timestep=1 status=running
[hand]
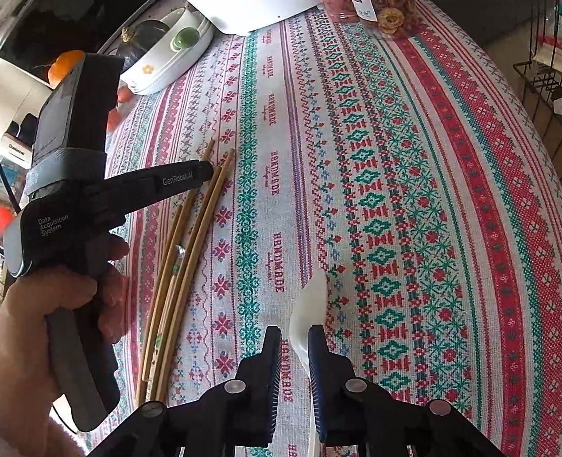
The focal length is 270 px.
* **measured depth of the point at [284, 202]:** 19.2 centimeters
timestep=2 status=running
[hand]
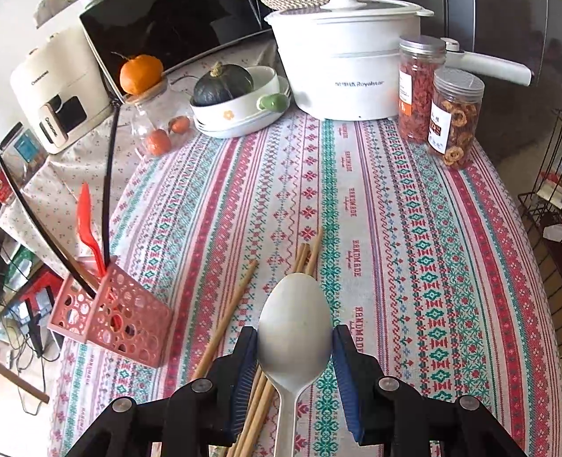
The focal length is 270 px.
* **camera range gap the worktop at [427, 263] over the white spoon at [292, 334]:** 11.3 centimeters
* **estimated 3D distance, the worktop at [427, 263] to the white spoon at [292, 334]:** 17.3 centimeters
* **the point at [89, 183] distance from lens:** 58.3 centimeters
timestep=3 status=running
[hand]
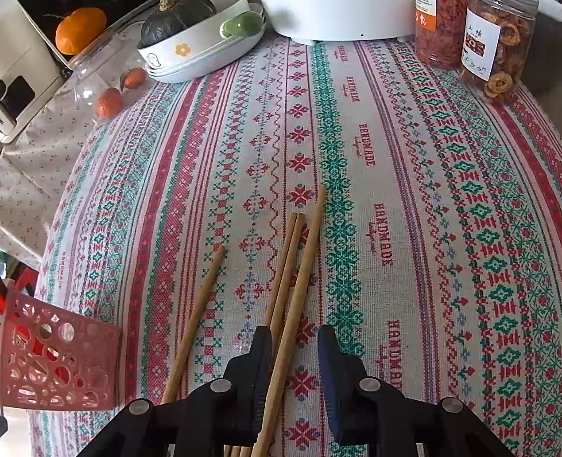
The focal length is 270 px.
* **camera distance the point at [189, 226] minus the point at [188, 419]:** 13.4 centimeters
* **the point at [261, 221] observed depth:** 17.6 centimeters
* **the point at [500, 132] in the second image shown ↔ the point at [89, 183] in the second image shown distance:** 111.7 centimeters
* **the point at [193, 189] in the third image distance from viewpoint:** 20.6 centimeters
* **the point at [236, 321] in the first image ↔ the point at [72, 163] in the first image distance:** 14.4 centimeters
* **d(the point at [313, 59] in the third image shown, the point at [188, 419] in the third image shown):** 30.6 centimeters
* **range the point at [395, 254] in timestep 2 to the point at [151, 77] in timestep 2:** 46.5 centimeters
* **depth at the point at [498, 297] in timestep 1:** 10.5 centimeters
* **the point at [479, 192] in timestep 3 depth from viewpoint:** 14.2 centimeters
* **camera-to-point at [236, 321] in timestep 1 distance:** 18.1 centimeters
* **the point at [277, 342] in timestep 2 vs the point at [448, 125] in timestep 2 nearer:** the point at [277, 342] in timestep 2
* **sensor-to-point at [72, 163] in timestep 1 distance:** 9.6 centimeters
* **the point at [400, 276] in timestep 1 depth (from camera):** 13.9 centimeters
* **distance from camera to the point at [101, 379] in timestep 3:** 14.1 centimeters
